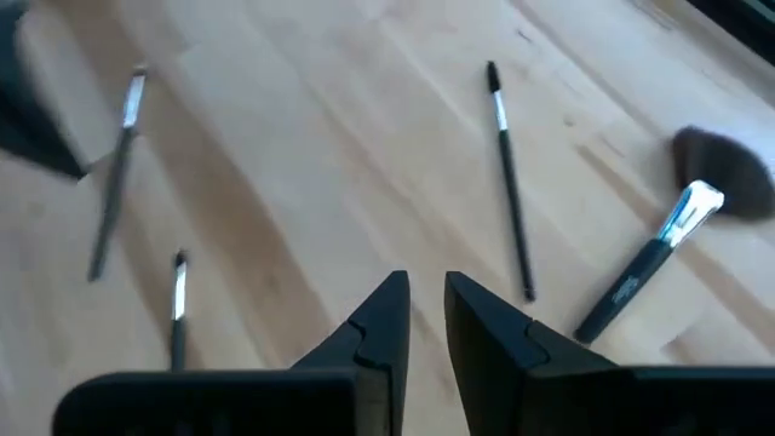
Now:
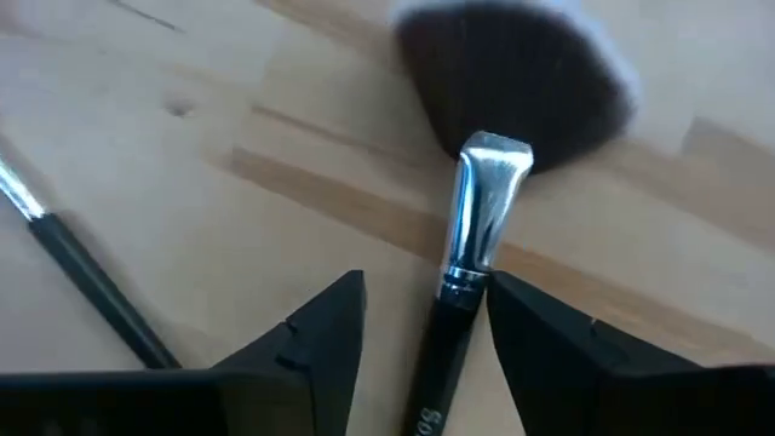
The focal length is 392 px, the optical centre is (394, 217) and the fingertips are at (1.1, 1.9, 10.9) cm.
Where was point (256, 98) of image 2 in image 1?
[600, 133]
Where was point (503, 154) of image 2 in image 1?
[708, 190]
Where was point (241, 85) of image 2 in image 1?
[597, 126]
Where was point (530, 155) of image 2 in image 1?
[722, 199]
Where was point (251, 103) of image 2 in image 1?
[598, 134]
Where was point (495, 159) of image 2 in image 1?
[704, 191]
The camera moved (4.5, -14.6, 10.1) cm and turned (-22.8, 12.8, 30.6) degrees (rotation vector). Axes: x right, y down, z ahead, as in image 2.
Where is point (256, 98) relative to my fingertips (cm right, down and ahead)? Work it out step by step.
Match in image 1: (600, 133)
Lens distortion: small
Without the rotation = (600, 133) rotated by (22.8, -12.8, -30.6) degrees = (411, -127)
Shift in y = -127 − 98 = -225 px
Pixels from centre = -127 − 217 = -344 px
Depth = (focal length × move down − pixels from centre × move ahead) ÷ shift = (392 × (-14.6) − (-344) × 10.1) ÷ (-225) = (-5723.2 − (-3474.4)) ÷ (-225) = -2248.8 ÷ (-225) = 10.0 cm
Right of the camera = (x − centre x) × depth ÷ focal length = (256 − 394) × 10.0 ÷ 392 = -3.5 cm
Down from the camera = (y − centre y) × depth ÷ focal length = (98 − 217) × 10.0 ÷ 392 = -3.0 cm
From the fingertips = (right, down, depth) − fingertips = (-3.5, -3.0, 10.0) − (1.1, 1.9, 10.9) = (-4.6, -4.9, -0.9) cm
Between the fingers? no
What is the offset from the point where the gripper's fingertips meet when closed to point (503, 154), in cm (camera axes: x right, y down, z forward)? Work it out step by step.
Match in image 1: (708, 190)
Lens distortion: small
Without the rotation = (708, 190) rotated by (22.8, -12.8, -30.6) degrees = (531, -108)
Shift in y = -108 − 154 = -262 px
Pixels from centre = -108 − 217 = -325 px
Depth = (focal length × move down − pixels from centre × move ahead) ÷ shift = (392 × (-14.6) − (-325) × 10.1) ÷ (-262) = (-5723.2 − (-3282.5)) ÷ (-262) = -2440.7 ÷ (-262) = 9.3 cm
Right of the camera = (x − centre x) × depth ÷ focal length = (503 − 394) × 9.3 ÷ 392 = 2.6 cm
Down from the camera = (y − centre y) × depth ÷ focal length = (154 − 217) × 9.3 ÷ 392 = -1.5 cm
From the fingertips = (right, down, depth) − fingertips = (2.6, -1.5, 9.3) − (1.1, 1.9, 10.9) = (1.5, -3.4, -1.6) cm
Between the fingers? no
